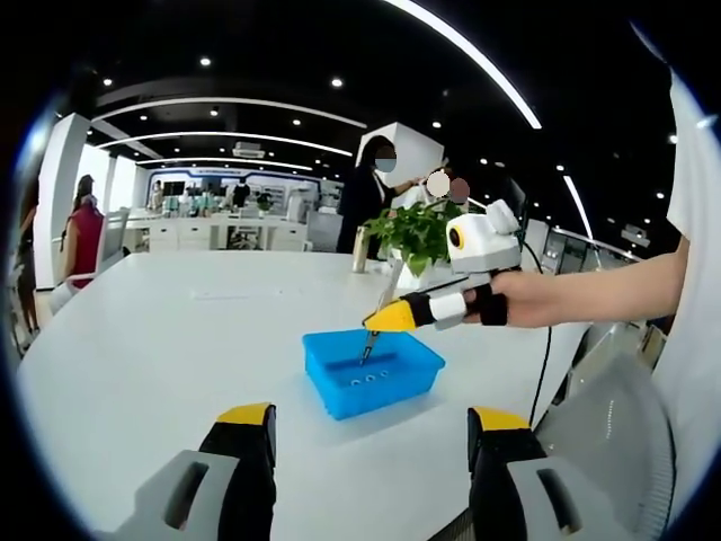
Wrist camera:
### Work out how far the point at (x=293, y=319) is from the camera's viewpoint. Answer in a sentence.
The camera is separated from the point at (x=293, y=319) by 46.3 centimeters.

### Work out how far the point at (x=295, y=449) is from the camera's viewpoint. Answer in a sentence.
The camera is separated from the point at (x=295, y=449) by 19.4 centimeters.

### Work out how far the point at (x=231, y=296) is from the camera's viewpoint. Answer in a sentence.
The camera is separated from the point at (x=231, y=296) by 49.6 centimeters.

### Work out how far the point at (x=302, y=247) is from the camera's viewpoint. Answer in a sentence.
The camera is separated from the point at (x=302, y=247) by 256.4 centimeters.

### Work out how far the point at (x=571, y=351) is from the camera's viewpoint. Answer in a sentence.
The camera is separated from the point at (x=571, y=351) by 53.1 centimeters.

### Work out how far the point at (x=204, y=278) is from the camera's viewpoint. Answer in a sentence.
The camera is separated from the point at (x=204, y=278) by 56.4 centimeters.

